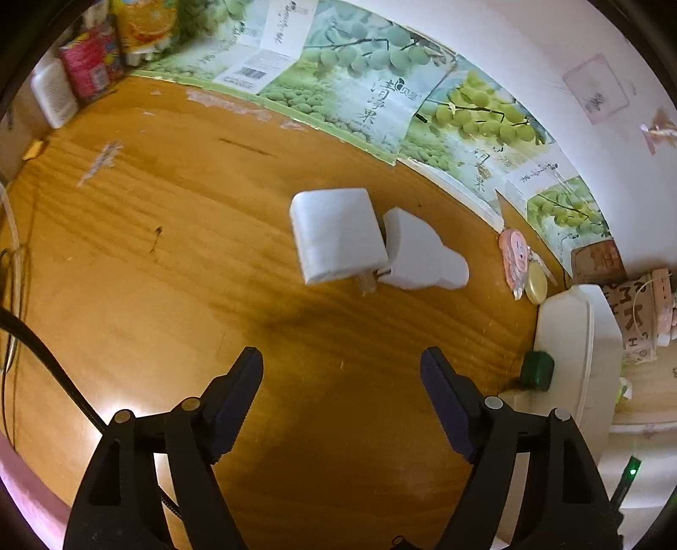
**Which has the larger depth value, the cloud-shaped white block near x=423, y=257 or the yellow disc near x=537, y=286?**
the yellow disc

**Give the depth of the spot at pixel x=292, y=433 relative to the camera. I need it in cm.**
15.3 cm

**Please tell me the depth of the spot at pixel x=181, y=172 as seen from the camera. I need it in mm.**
164 mm

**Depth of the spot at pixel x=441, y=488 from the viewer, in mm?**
175 mm

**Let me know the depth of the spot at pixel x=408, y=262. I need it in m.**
0.182 m

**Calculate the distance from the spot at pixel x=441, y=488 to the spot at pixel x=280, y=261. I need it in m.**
0.252 m

